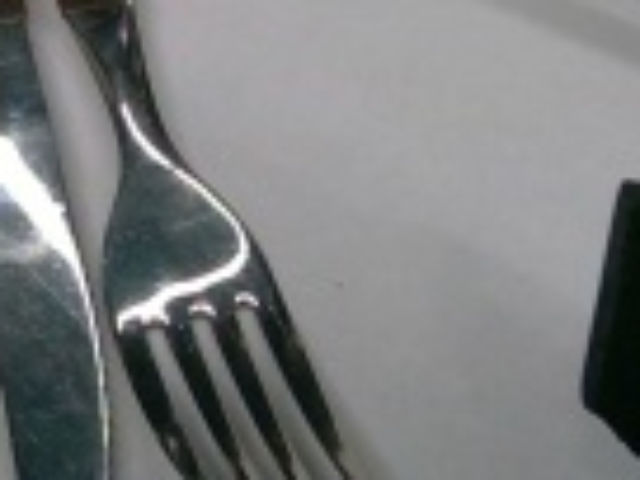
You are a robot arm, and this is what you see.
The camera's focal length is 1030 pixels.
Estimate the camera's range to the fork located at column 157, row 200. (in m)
about 0.155 meters

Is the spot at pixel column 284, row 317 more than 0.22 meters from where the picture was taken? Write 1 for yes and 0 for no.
0

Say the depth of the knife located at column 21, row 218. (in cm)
about 15.1 centimeters

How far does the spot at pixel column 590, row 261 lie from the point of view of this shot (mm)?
about 156 millimeters

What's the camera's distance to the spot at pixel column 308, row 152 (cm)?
about 16.5 centimeters

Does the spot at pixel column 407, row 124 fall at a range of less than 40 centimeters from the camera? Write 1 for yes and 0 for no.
1

